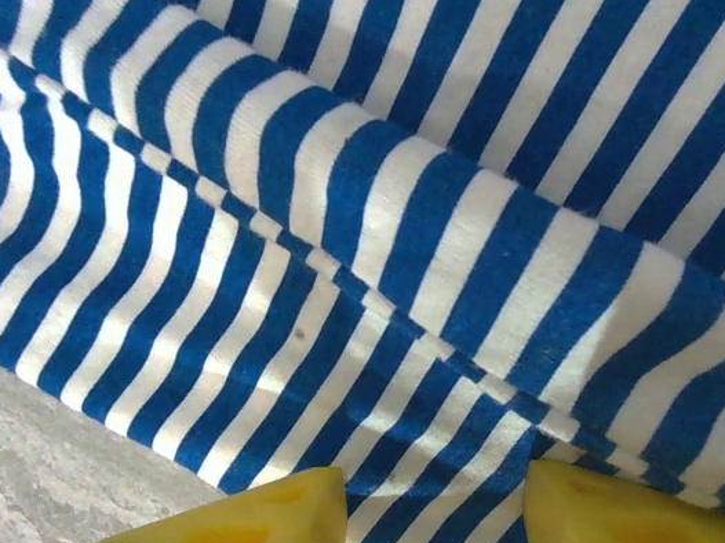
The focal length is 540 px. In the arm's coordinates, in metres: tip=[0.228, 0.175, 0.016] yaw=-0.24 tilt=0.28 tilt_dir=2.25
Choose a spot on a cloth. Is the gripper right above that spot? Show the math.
Cloth: pixel (425, 223)
Where the gripper would land: (438, 489)
Offset right in the image ≈ 0.002 m
Offset up in the image ≈ 0.049 m
Image right, in the arm's axes = (cos(yaw), sin(yaw)) = (cos(-0.24), sin(-0.24)) = (0.971, -0.238)
Image up, in the arm's axes = (-sin(yaw), cos(yaw)) = (0.238, 0.971)
Move = offset right × image right + offset up × image up = 0.002 × (0.971, -0.238) + 0.049 × (0.238, 0.971) = (0.014, 0.047) m
Target = tip + move = (0.228, 0.175) + (0.014, 0.047) = (0.242, 0.222) m
Distance to move = √(0.014² + 0.047²) = 0.049 m
Lined up (within 0.02 m)? 0.049 ≥ 0.02, so no
